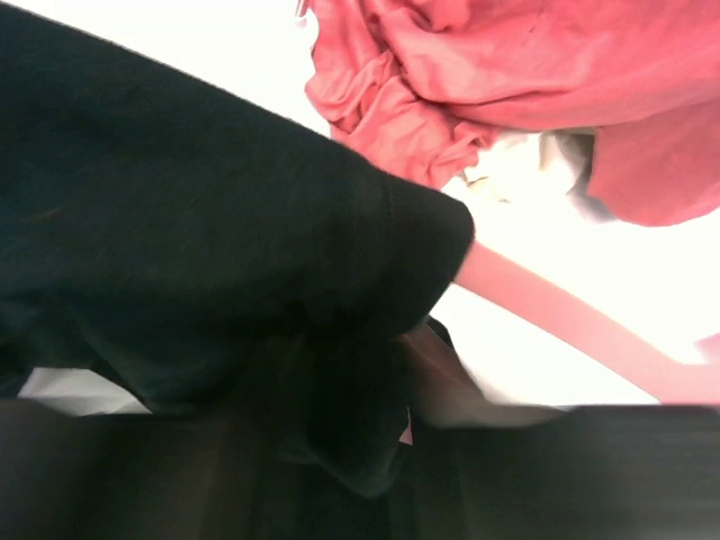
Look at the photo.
What's the distance to point x=361, y=46 from the camera position (metres)? No need to be exact.

0.42

Point x=344, y=120 is less than 0.6 metres from camera, true?

yes

Point x=611, y=100 or point x=437, y=129, which one's closer?

point x=611, y=100

Distance of point x=370, y=140 from camera < 0.2 metres?

no

